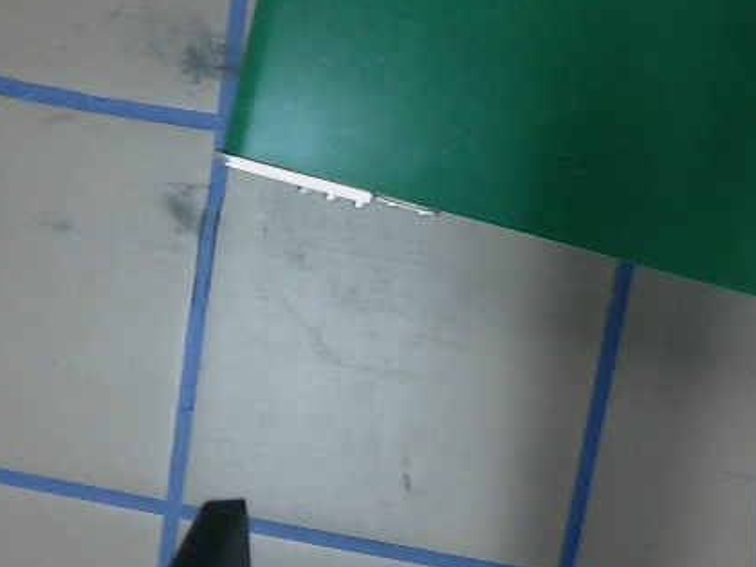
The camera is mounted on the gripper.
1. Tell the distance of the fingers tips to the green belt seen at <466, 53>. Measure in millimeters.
The green belt seen at <466, 53> is 276 millimeters away.
